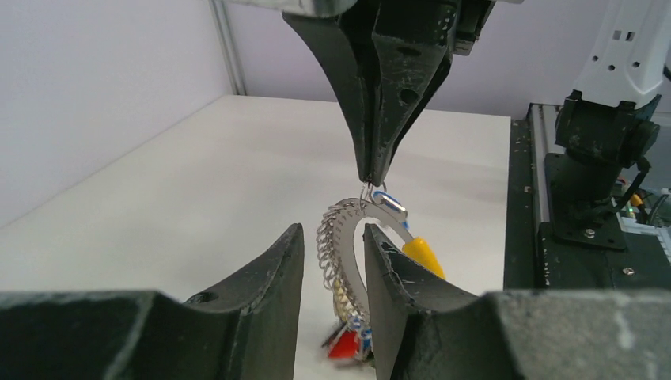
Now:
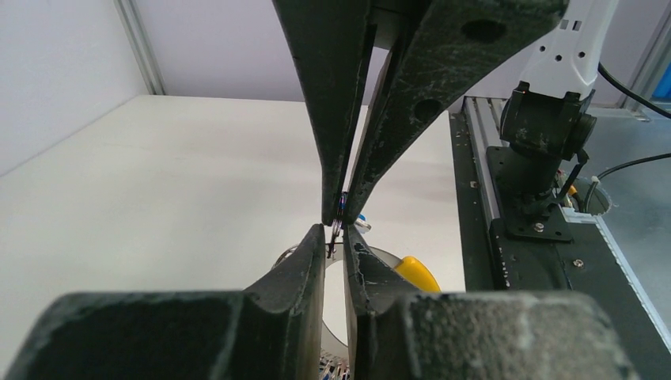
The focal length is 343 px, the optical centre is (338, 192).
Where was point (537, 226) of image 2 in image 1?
[587, 231]
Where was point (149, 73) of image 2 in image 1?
[235, 75]
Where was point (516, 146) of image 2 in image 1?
[571, 152]
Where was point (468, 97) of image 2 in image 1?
[535, 104]
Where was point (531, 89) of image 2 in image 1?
[583, 98]
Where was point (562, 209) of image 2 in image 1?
[620, 218]
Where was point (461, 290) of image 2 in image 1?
[499, 283]
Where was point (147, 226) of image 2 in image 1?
[225, 203]
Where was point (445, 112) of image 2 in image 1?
[507, 118]
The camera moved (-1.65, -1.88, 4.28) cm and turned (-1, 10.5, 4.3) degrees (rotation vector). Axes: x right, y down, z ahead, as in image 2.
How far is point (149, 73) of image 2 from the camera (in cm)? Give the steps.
In image 1: (235, 75)
Lens distortion: small
Without the rotation = (235, 75) rotated by (1, -10.5, -4.3) degrees = (151, 70)
Disparity in y = 70 - 73 = -3 px, too small to triangulate
Depth by eye: about 79.4 cm
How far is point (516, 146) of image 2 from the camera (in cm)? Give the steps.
In image 1: (571, 152)
Lens distortion: small
Without the rotation = (571, 152) rotated by (1, -10.5, -4.3) degrees = (486, 137)
Disparity in x = 486 - 516 = -30 px
Pixels from centre = 486 - 338 = 148 px
Depth = (focal length * move right - pixels from centre * move ahead) / disparity = (343 * (-1.65) - 148 * 4.28) / (-30) = (-565.95 - 633.44) / (-30) = -1199.39 / (-30) = 40.0 cm
